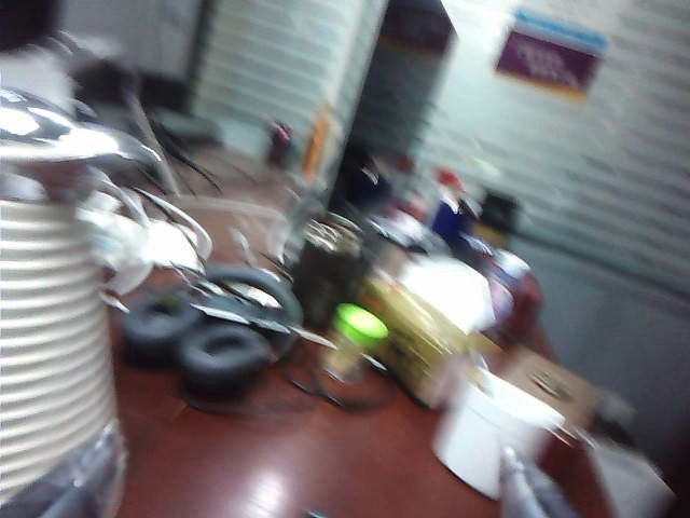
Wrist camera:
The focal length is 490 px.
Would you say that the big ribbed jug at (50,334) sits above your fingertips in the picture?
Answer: Yes.
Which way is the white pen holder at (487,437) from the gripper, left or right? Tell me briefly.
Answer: Easy: right.
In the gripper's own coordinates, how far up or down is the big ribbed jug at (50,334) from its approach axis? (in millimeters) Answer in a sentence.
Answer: Move the gripper 81mm down.
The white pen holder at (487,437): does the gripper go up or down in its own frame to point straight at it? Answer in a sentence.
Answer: Shift down.
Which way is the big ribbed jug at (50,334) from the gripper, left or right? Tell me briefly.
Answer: Easy: left.
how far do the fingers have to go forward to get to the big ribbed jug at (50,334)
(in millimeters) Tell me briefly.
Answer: Around 143mm forward.
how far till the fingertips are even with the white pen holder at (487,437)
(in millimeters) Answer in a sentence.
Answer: I'd say 274mm.
